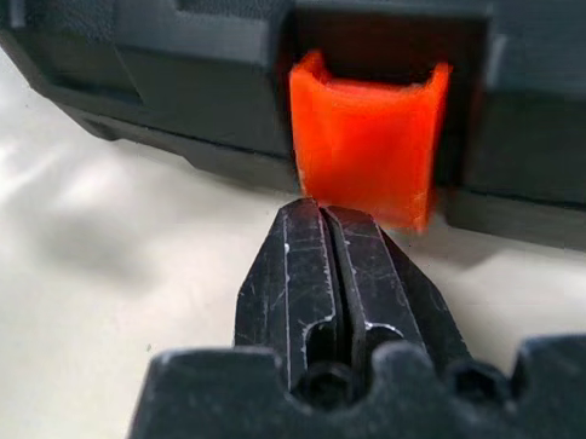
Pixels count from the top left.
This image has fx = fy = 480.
What's the distance from my viewpoint to pixel x=522, y=142, in m?
0.080 meters
Which one is more in the foreground, pixel x=516, y=277 or pixel x=134, y=197?
pixel x=516, y=277
How far is pixel x=72, y=225 from me, looking through this camera, in m?
0.147 meters
What's the depth to pixel x=145, y=304, in m?
0.129 meters
Pixel x=511, y=323 is how far from the camera, in m?
0.109 meters
depth of pixel x=57, y=92
Use m.
0.128 meters
What distance is there between pixel x=511, y=323 and pixel x=145, y=304, in m?
0.090 meters
